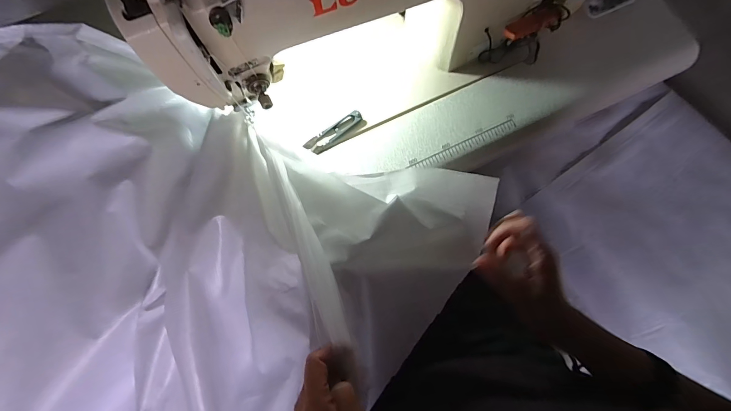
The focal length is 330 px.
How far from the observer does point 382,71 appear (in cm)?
51.4

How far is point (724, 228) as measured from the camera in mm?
602

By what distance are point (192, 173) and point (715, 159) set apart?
3.002ft

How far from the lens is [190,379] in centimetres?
41.6

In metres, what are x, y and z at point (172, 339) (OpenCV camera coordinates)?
(-0.234, 0.162, 0.411)

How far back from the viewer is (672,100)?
66.9 cm

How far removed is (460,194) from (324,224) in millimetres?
170

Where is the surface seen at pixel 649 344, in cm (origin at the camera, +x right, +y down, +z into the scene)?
(53.2, 25.9, 61.5)

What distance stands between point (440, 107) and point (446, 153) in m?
0.07

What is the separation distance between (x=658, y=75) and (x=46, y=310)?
942 mm

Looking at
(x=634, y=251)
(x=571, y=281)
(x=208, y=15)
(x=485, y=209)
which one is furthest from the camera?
(x=571, y=281)

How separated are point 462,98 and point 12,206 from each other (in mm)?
583

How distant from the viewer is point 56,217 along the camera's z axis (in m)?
0.41

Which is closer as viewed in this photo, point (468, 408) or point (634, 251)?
point (468, 408)

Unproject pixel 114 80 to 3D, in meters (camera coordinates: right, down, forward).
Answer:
(-0.320, -0.160, 0.432)

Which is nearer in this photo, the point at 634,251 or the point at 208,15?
the point at 208,15

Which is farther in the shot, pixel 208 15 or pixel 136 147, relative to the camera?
pixel 136 147

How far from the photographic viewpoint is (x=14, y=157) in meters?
0.41

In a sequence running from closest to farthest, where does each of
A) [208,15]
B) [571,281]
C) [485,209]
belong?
[208,15] → [485,209] → [571,281]

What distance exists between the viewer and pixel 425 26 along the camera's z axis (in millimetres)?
495

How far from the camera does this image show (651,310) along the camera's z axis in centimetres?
60.9

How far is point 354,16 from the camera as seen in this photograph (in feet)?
1.05

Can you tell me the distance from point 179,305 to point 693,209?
855 mm
